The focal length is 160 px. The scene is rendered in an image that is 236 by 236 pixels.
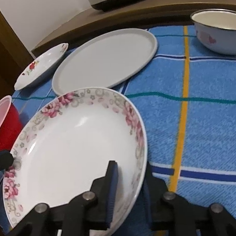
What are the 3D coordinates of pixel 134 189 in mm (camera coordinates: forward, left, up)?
(94, -10, -47)

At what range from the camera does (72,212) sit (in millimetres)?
62

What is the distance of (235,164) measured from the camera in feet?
0.307

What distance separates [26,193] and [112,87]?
17.4 cm

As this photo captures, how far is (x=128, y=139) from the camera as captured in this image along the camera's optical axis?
13.5 cm

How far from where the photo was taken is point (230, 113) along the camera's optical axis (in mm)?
121

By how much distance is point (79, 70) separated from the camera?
0.275 m

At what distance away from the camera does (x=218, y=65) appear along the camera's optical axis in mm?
163

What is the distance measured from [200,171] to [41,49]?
0.577 meters

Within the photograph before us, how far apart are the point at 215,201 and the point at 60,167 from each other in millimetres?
149

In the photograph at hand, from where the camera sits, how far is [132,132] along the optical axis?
0.432 ft

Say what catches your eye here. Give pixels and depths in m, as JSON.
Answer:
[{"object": "enamel bowl", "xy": [224, 30], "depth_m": 0.134}, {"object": "blue checked tablecloth", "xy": [221, 136], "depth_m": 0.113}]

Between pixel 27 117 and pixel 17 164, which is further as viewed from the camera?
pixel 27 117

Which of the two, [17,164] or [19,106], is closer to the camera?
[17,164]

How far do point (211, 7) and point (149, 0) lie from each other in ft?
0.588

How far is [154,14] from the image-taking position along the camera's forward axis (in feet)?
0.929

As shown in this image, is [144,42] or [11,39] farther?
[11,39]

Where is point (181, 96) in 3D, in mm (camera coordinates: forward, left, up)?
(155, -66, 23)
